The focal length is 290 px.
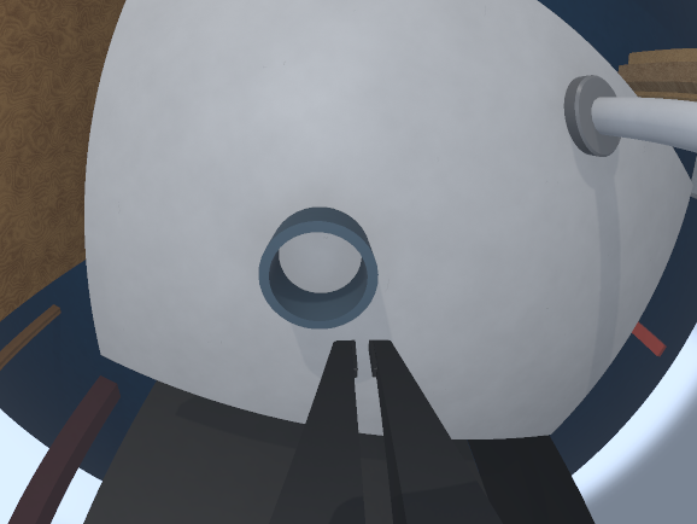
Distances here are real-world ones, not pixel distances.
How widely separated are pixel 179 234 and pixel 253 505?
0.516m

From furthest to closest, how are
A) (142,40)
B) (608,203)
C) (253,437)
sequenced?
(253,437) → (608,203) → (142,40)

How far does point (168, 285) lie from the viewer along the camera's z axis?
0.883 ft

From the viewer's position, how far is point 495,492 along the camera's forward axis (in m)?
1.190

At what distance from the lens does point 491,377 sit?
348 mm

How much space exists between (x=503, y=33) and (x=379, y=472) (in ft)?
2.632

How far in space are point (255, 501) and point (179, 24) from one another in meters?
0.720

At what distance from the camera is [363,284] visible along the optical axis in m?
0.239

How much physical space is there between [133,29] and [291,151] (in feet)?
0.708

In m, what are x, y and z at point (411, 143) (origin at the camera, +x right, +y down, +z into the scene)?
(0.054, -0.100, 0.231)

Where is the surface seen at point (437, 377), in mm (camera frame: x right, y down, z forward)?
(112, 144, 337)

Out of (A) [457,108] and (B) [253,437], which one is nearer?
(A) [457,108]

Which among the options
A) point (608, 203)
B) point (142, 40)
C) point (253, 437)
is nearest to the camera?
point (142, 40)

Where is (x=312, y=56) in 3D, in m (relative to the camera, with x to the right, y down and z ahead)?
(-0.027, -0.168, 0.197)

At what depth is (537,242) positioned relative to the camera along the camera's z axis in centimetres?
27.3

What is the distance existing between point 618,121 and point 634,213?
0.610 feet

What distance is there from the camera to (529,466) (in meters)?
1.396

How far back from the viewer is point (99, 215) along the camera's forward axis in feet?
0.762

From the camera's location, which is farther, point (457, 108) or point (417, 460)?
point (457, 108)

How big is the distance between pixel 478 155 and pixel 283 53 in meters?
0.189

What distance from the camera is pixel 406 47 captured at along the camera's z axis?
19.7 centimetres

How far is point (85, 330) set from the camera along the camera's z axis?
3.859ft
